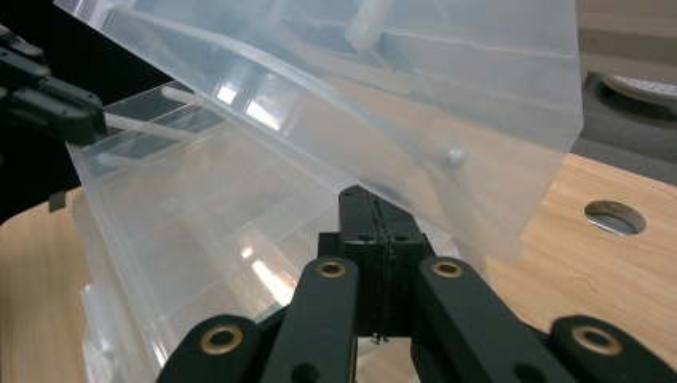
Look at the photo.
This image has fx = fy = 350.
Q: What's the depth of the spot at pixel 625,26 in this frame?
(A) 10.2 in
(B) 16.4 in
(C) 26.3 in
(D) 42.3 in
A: (D) 42.3 in
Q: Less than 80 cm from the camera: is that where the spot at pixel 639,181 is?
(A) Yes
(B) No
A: (A) Yes
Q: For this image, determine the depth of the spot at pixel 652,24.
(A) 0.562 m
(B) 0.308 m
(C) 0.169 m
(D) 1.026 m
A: (D) 1.026 m
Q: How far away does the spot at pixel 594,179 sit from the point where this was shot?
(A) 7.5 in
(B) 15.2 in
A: (B) 15.2 in
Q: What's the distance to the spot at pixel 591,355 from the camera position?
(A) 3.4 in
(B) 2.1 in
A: (B) 2.1 in
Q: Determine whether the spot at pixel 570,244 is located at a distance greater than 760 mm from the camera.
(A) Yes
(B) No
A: (B) No
